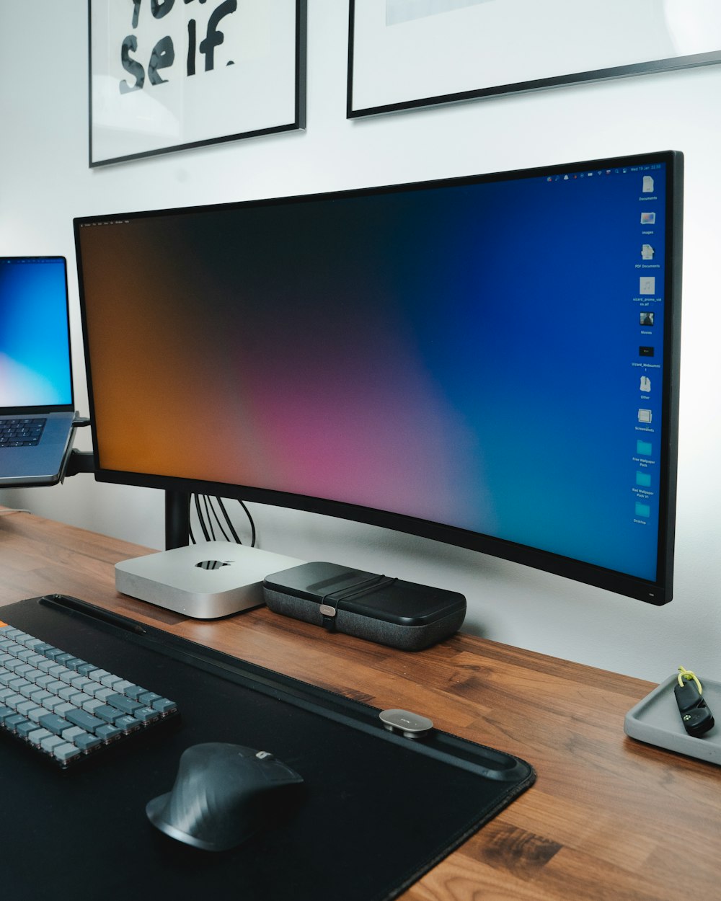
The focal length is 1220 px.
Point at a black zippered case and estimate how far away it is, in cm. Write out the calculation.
Location: (366, 604)
Edge pixels: (263, 586), (461, 622)
Span in pixels = √((461 − 263)² + (622 − 586)²) = 201 px
Actual span ≈ 21.9 cm
Depth = focal length × actual span ÷ span in pixels = 1220 × 21.9 ÷ 201 = 132.9 cm
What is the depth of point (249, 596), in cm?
139.7
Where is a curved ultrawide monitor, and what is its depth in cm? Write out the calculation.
Location: (408, 360)
Edge pixels: (83, 328), (674, 382)
Span in pixels = √((674 − 83)² + (382 − 328)²) = 593 px
Actual span ≈ 60.7 cm
Depth = focal length × actual span ÷ span in pixels = 1220 × 60.7 ÷ 593 = 124.9 cm
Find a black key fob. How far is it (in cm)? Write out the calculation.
Location: (693, 709)
Edge pixels: (683, 683), (703, 734)
Span in pixels = √((703 − 683)² + (734 − 683)²) = 55 px
Actual span ≈ 4.9 cm
Depth = focal length × actual span ÷ span in pixels = 1220 × 4.9 ÷ 55 = 108.7 cm
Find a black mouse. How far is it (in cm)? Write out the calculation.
Location: (223, 796)
Edge pixels: (148, 819), (296, 774)
Span in pixels = √((296 − 148)² + (819 − 774)²) = 155 px
Actual span ≈ 12.0 cm
Depth = focal length × actual span ÷ span in pixels = 1220 × 12.0 ÷ 155 = 94.5 cm
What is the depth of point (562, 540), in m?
1.16
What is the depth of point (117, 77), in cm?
189.0
